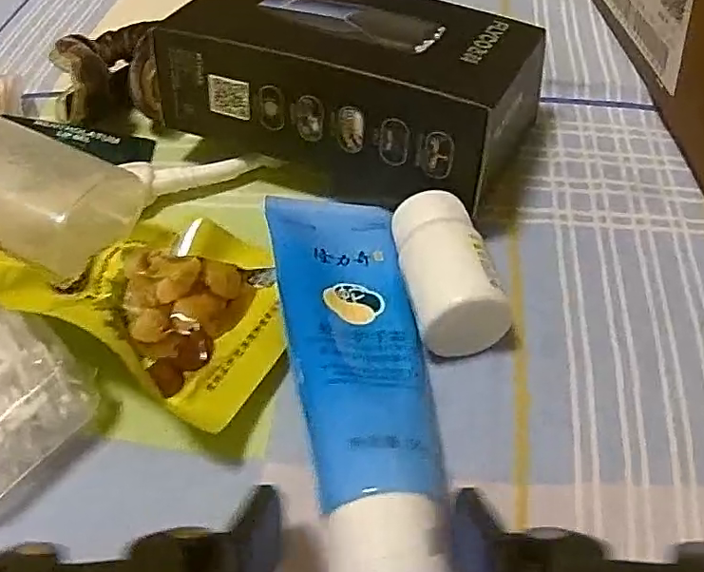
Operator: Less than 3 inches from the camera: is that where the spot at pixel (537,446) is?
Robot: No
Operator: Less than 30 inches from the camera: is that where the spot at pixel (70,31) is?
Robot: Yes
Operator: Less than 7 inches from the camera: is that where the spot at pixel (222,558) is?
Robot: Yes
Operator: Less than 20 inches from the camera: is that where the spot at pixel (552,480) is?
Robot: Yes
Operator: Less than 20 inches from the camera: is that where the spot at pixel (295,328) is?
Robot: Yes
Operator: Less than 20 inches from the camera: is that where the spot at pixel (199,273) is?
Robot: Yes
